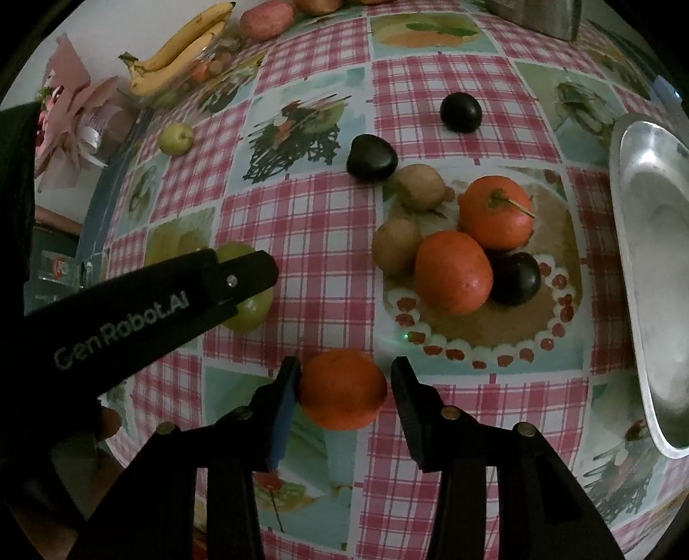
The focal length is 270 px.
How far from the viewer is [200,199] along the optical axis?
0.647ft

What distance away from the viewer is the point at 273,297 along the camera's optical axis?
0.155 metres

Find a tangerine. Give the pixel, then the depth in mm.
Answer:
(342, 387), 102 mm

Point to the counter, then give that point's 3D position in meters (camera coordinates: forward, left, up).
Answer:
[301, 215], at (0.158, 0.026, 0.050)

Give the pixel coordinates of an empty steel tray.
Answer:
(646, 258)

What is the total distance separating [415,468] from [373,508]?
0.036 m

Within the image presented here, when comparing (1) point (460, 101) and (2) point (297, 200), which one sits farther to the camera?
(2) point (297, 200)

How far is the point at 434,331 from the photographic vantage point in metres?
0.123

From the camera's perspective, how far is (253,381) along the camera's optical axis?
0.151 m

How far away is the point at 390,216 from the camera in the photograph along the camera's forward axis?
0.138 metres

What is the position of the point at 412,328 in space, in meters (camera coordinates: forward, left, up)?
(0.126, -0.034, -0.016)

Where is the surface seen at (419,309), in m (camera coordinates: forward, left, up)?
(0.127, -0.037, -0.007)

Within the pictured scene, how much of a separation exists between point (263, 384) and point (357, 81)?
23.4 cm

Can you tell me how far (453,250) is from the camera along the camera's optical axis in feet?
0.315

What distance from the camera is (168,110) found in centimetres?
28.4

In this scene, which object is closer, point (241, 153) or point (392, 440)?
point (392, 440)

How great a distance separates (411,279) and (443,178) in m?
0.062

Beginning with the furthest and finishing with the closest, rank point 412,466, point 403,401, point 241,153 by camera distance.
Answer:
point 241,153 > point 412,466 > point 403,401

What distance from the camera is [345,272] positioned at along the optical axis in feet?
0.468

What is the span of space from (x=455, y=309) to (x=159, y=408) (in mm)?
246
